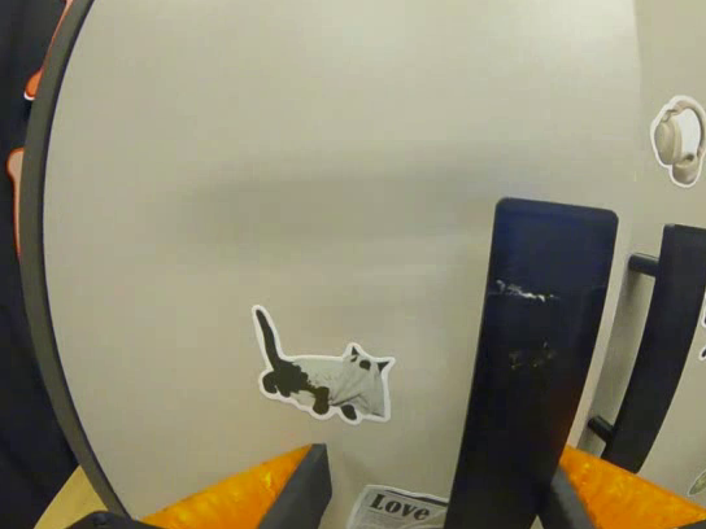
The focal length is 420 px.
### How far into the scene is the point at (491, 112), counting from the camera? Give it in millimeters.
I'd say 119mm.

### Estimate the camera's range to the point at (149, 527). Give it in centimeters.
It's 7.6cm away.

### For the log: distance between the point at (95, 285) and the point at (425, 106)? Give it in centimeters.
roughly 14.2cm

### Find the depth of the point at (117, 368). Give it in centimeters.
15.1cm, roughly.

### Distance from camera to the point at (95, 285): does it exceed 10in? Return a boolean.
False

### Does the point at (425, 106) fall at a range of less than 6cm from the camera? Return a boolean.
False

